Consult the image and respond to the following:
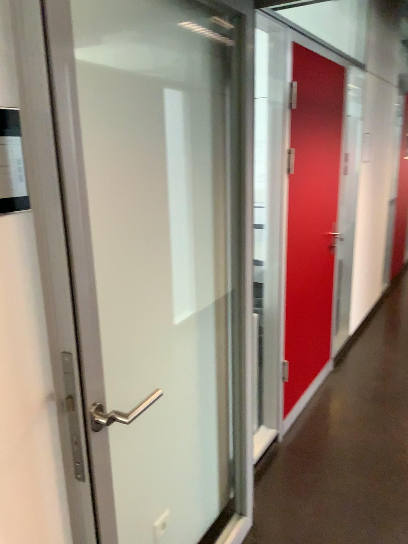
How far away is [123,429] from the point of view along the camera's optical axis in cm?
134

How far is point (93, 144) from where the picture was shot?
3.72 ft

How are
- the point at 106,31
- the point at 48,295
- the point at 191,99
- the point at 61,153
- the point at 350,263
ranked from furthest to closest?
the point at 350,263 > the point at 191,99 > the point at 106,31 > the point at 48,295 > the point at 61,153

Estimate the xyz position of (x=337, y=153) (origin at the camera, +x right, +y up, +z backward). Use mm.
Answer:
(909, 763, -3051)

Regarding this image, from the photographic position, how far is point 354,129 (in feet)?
11.3

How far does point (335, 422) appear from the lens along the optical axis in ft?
8.96

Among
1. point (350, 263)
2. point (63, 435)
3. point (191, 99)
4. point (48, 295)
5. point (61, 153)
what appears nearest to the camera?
point (61, 153)

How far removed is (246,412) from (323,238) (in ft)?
4.83

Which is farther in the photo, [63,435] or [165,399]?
[165,399]

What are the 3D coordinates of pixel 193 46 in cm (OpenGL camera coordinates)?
(-3, 71, -147)

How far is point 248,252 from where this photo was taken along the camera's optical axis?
172cm

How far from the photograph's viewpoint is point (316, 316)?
3.09 metres

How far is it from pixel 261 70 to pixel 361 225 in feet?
7.47

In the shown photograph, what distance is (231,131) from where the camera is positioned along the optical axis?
1.68 metres

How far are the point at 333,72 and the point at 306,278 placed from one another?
1.28m

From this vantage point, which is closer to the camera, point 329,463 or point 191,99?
point 191,99

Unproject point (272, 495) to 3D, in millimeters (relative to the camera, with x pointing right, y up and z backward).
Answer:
(329, -1095, -2160)

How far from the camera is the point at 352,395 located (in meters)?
3.04

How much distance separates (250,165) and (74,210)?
37.3 inches

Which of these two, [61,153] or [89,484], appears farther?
[89,484]

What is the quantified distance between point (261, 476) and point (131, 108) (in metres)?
1.88

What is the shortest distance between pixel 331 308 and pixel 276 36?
2.05 meters

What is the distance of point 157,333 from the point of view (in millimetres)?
1483
